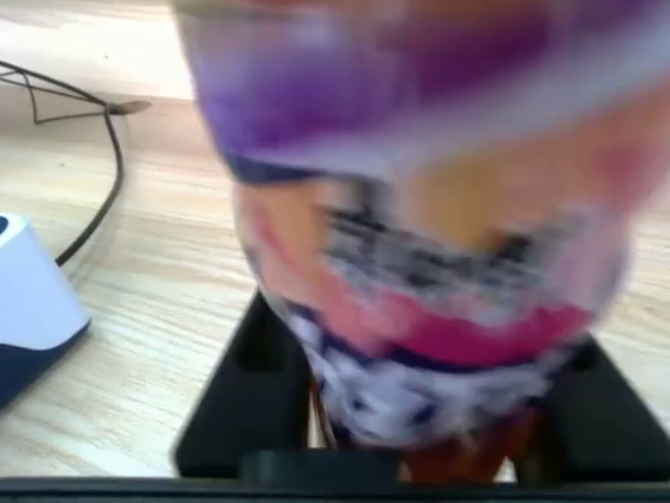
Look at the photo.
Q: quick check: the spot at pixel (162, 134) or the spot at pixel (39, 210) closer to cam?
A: the spot at pixel (39, 210)
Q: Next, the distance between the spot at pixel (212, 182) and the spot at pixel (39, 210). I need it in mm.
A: 125 millimetres
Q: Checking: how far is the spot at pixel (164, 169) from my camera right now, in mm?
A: 386 millimetres
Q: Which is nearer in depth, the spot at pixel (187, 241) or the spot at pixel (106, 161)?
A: the spot at pixel (187, 241)
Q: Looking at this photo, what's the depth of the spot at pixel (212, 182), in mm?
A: 357 millimetres
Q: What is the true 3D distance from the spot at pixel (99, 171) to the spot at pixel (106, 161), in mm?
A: 19 millimetres
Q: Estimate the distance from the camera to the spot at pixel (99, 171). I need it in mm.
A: 395 millimetres
